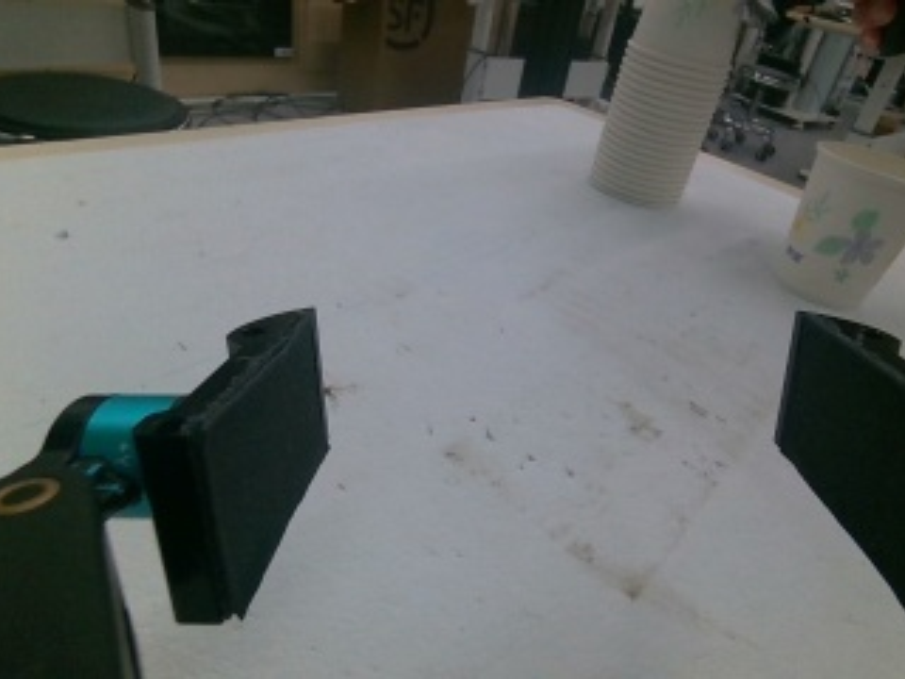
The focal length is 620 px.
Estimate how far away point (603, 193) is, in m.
0.45
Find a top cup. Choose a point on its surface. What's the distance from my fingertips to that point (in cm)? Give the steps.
Where the fingertips would meet: at (550, 379), depth ≈ 11.4 cm
Top cup: at (685, 29), depth ≈ 38.4 cm
Forward = object depth - fingertip depth = 38.4 - 11.4 = 27.0 cm
Right of the fingertips ≈ 10.8 cm
Down from the fingertips ≈ -20.2 cm
Distance = sqrt(forward^2 + right^2 + down^2) = sqrt(27.0^2 + 10.8^2 + (-20.2)^2) = 35.4 cm
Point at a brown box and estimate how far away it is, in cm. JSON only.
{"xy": [403, 46], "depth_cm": 243.2}
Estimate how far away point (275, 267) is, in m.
0.28
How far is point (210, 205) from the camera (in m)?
0.32
